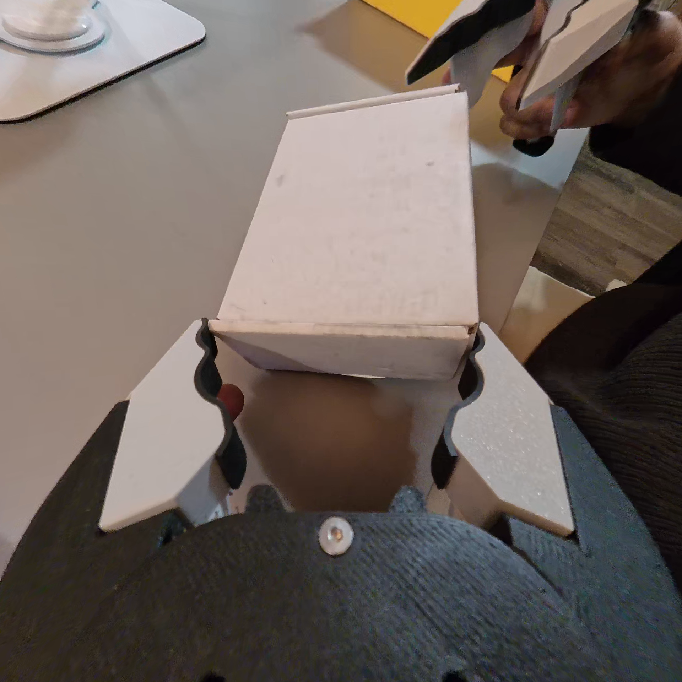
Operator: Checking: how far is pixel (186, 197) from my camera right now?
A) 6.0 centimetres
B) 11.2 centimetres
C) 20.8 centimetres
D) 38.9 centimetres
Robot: C
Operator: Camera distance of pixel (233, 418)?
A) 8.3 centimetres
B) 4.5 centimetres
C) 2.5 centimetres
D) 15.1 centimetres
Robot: D
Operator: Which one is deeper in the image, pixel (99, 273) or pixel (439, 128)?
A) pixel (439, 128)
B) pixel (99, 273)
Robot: B
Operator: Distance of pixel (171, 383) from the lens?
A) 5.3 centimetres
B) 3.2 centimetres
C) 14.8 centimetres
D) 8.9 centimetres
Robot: D
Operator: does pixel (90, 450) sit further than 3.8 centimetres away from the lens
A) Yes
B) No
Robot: A
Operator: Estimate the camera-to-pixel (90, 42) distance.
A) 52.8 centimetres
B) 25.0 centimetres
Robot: B
